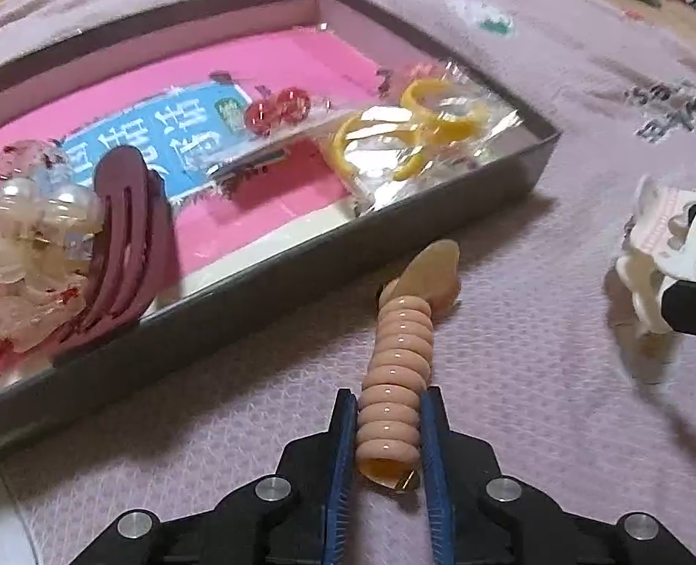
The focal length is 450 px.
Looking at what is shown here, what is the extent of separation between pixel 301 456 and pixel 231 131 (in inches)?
6.75

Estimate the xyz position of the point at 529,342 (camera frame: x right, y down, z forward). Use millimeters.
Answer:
(67, 22, 156)

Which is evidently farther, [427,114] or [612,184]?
[612,184]

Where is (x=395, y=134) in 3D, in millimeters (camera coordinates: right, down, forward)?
(19, -60, 176)

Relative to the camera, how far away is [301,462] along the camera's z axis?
0.087 meters

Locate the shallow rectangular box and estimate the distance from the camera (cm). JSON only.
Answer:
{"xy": [211, 342], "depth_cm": 13.7}

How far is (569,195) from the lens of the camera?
208 mm

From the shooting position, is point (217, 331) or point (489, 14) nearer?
point (217, 331)

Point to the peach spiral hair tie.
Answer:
[398, 386]

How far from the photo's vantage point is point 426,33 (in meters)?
0.230

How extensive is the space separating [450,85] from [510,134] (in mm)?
44

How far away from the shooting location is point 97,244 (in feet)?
0.459

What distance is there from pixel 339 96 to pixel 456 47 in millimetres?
104

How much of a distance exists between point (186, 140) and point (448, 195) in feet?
0.429

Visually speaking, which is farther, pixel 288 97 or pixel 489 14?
pixel 489 14

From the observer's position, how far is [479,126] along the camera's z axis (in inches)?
7.02

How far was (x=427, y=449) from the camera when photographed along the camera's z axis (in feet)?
0.308

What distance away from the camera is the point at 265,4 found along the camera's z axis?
0.903 feet

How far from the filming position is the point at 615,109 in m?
0.267
